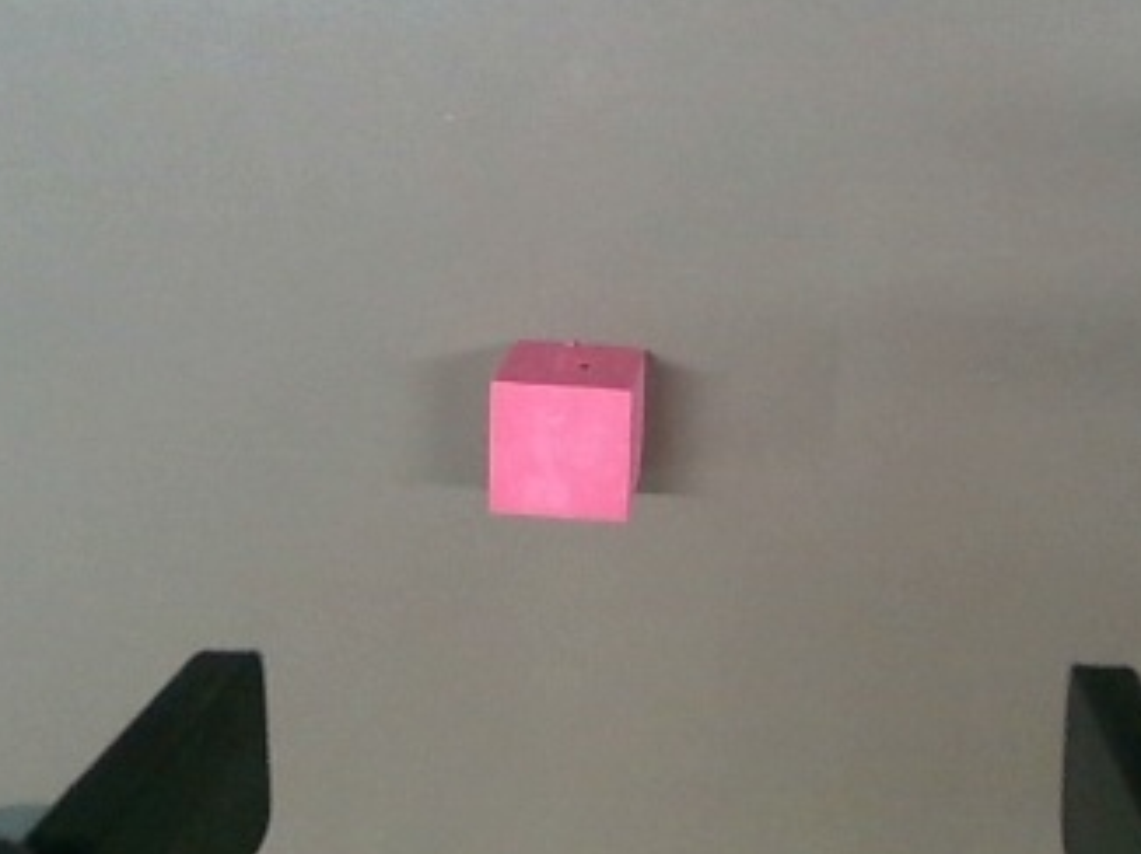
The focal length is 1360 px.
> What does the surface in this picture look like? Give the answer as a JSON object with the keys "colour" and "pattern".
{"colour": "grey", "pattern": "plain"}
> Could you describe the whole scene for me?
A pink cube sits near the middle of a plain grey surface, with soft shadows on either side of it. Two dark gripper fingers reach in from the bottom corners, and the rest of the surface is mostly empty.
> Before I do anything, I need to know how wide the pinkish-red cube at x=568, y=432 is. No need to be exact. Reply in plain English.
About 0.07 m across.
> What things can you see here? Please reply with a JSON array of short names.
["pink cube", "dark gripper fingers"]
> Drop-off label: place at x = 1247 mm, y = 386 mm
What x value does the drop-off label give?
The label gives an x value of 1247 mm.
